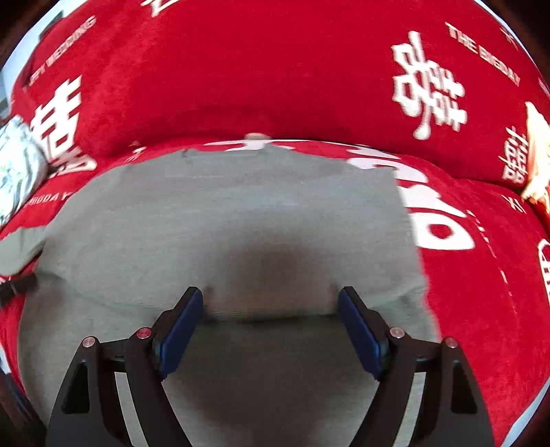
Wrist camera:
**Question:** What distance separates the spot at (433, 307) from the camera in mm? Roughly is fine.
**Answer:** 124 mm or so.

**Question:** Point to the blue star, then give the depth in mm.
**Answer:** The camera can't see the blue star from here.

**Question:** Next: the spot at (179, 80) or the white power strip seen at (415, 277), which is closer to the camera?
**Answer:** I'd need a view that shows the white power strip, and this one doesn't.

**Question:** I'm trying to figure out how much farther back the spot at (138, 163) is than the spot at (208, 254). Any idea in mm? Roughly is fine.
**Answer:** 121 mm behind.

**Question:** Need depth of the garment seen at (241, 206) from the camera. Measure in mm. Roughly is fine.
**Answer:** Approximately 199 mm.

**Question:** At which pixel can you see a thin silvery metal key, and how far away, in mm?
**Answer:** I can't tell, because I don't see any thin silvery metal key.

